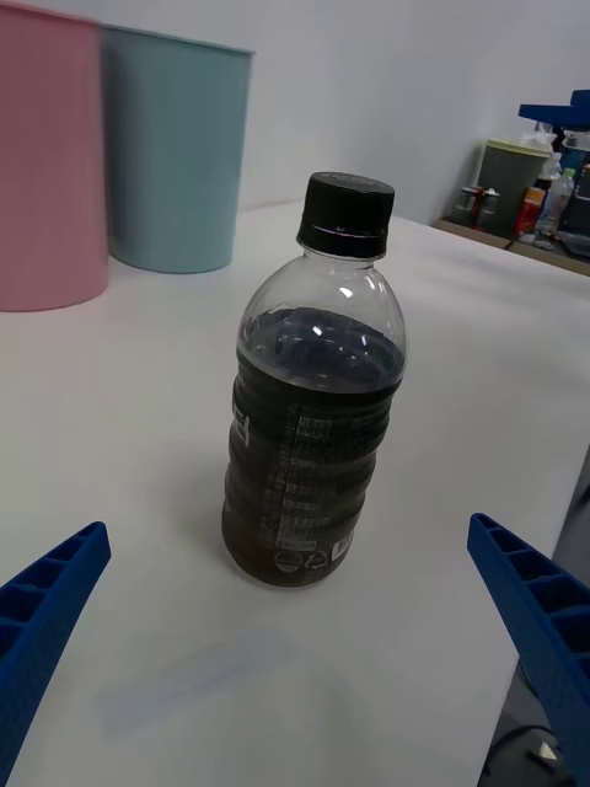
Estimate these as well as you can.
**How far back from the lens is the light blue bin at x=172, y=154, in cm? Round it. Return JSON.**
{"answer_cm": 48}

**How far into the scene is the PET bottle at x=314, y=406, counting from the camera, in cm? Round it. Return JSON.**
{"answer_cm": 17}

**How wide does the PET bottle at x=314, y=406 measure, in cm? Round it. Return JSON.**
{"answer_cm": 6}

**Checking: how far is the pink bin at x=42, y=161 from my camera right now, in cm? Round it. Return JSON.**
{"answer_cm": 38}

